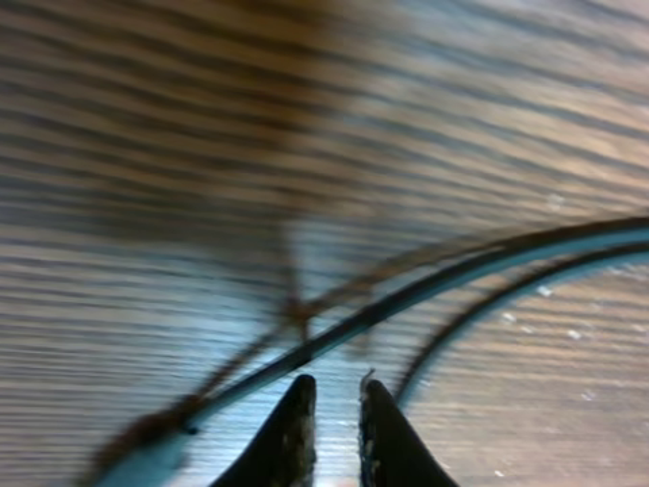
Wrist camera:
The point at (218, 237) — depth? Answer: It's about 8.1cm away.
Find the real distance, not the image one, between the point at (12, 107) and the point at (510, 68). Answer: About 7.5cm apart.
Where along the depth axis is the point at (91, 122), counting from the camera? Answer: 6.8cm.
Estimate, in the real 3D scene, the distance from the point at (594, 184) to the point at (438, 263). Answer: About 3.3cm, straight-line.
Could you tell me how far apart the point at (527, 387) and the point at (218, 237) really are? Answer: About 9.0cm, straight-line.
